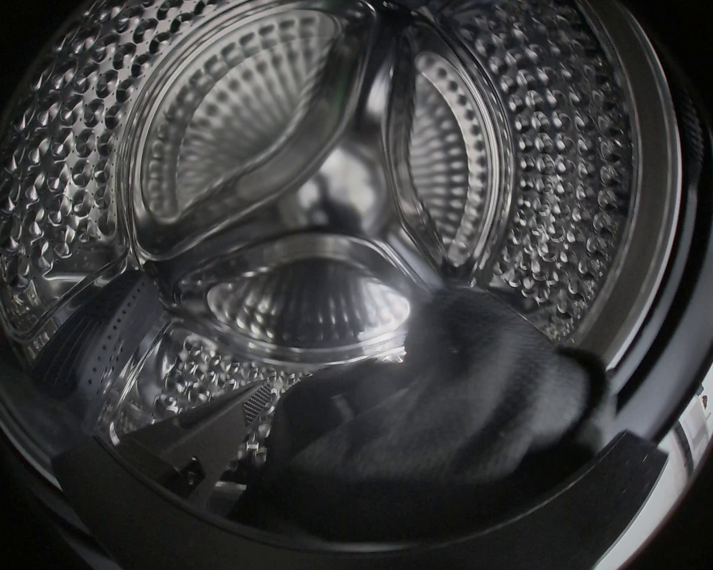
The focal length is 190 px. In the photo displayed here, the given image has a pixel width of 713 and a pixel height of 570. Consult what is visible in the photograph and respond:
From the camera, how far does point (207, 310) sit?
0.741 feet

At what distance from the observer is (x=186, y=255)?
19.4 cm

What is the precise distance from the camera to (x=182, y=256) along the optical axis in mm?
193

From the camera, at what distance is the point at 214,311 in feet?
0.760

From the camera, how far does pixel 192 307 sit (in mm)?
216

